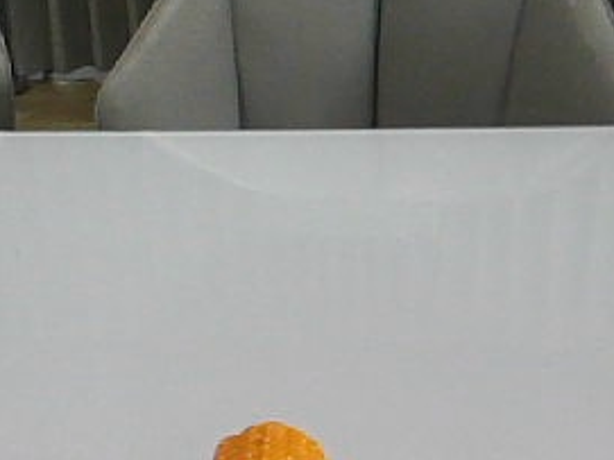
Is pixel <381, 279> further away from the camera than pixel <166, 388>?

Yes.

Is pixel <134, 71> further away from the camera than pixel <3, 347>?

Yes.

Is pixel <21, 266> further away from the camera than pixel <141, 57>?

No.

